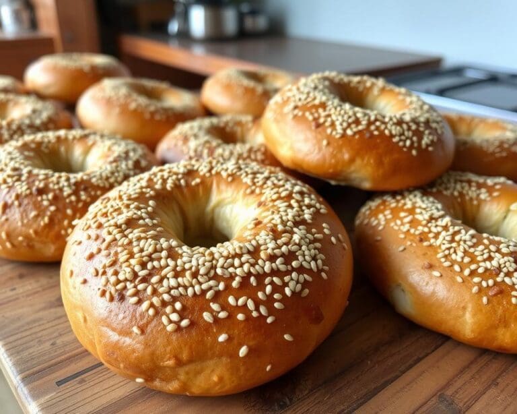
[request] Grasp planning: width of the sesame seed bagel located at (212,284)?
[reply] 108 mm
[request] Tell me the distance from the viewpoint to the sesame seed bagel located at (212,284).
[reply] 259 mm
